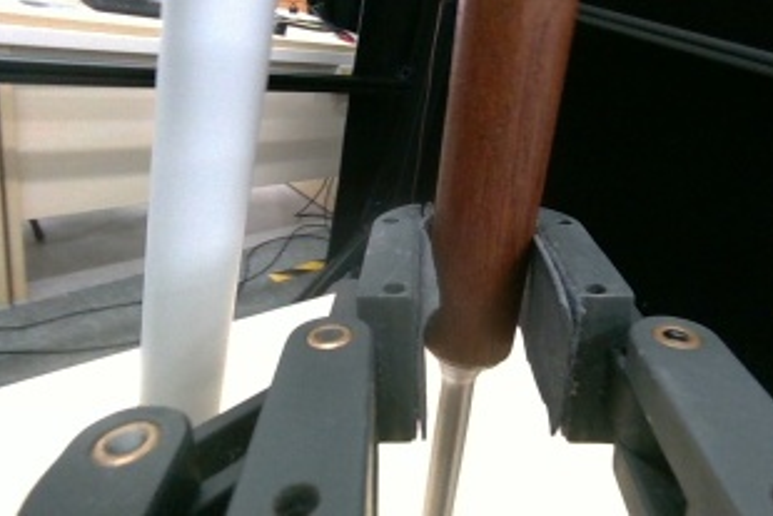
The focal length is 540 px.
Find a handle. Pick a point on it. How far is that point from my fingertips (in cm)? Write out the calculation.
Where the fingertips would meet: pixel (467, 253), depth ~ 11.4 cm
Handle: pixel (504, 143), depth ~ 8.6 cm
Forward = object depth - fingertip depth = 8.6 - 11.4 = -2.8 cm
Right of the fingertips ~ 0.4 cm
Down from the fingertips ~ -1.9 cm
Total distance = sqrt(forward**2 + right**2 + down**2) = sqrt((-2.8)**2 + 0.4**2 + (-1.9)**2) = 3.4 cm
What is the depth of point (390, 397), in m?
0.079
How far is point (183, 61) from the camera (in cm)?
9.3
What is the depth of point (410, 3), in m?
1.364
